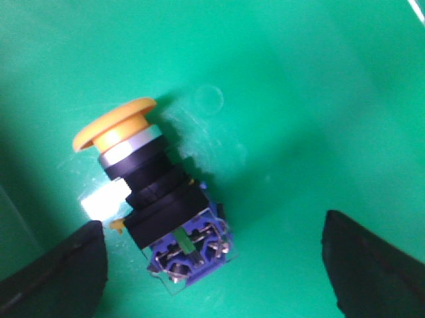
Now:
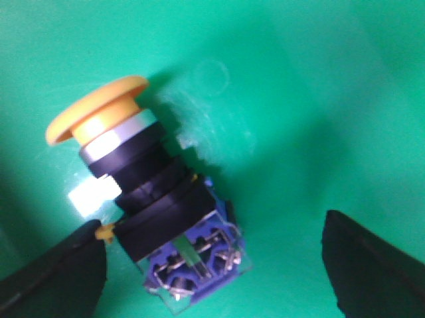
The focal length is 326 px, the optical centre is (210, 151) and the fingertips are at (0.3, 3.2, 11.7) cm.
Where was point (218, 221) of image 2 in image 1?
[210, 216]
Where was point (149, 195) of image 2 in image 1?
[154, 194]
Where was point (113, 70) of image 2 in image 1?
[127, 93]
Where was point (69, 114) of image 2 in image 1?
[92, 127]
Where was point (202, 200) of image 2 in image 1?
[197, 199]
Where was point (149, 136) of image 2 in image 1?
[155, 147]
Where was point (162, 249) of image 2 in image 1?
[163, 239]
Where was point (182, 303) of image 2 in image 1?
[179, 285]
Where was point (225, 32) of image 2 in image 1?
[222, 62]
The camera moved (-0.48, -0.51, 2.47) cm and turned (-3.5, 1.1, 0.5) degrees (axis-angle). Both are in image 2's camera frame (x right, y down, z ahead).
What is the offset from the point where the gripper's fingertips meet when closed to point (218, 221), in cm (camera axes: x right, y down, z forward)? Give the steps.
Same point in image 1: (210, 216)
Lens distortion: small
Without the rotation = (210, 216) rotated by (3.5, -1.1, -0.5) degrees = (204, 196)
Parallax in y = 196 - 221 = -25 px
Pixels from centre = 196 - 151 = 45 px
Depth = (focal length * move down - pixels from centre * move ahead) / parallax = (326 * (-0.51) - 45 * 2.47) / (-25) = (-166.26 - 111.15) / (-25) = -277.41 / (-25) = 11.1 cm
Right of the camera = (x - centre x) * depth / focal length = (218 - 210) * 11.1 / 326 = 0.3 cm
Down from the camera = (y - centre y) * depth / focal length = (221 - 151) * 11.1 / 326 = 2.4 cm
From the fingertips = (right, down, depth) - fingertips = (0.3, 2.4, 11.1) - (0.3, 3.2, 11.7) = (0.0, -0.8, -0.6) cm
Would closing now pinch that exact spot? yes
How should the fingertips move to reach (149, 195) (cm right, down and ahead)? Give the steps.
Same point in image 1: (154, 194)
Lens distortion: small
Without the rotation = (154, 194) rotated by (3.5, -1.1, -0.5) degrees = (148, 175)
Parallax in y = 175 - 195 = -20 px
Pixels from centre = 175 - 151 = 24 px
Depth = (focal length * move down - pixels from centre * move ahead) / parallax = (326 * (-0.51) - 24 * 2.47) / (-20) = (-166.26 - 59.28) / (-20) = -225.54 / (-20) = 11.3 cm
Right of the camera = (x - centre x) * depth / focal length = (149 - 210) * 11.3 / 326 = -2.1 cm
Down from the camera = (y - centre y) * depth / focal length = (195 - 151) * 11.3 / 326 = 1.5 cm
From the fingertips = (right, down, depth) - fingertips = (-2.1, 1.5, 11.3) - (0.3, 3.2, 11.7) = (-2.4, -1.7, -0.4) cm
Would closing now pinch that exact spot? maybe
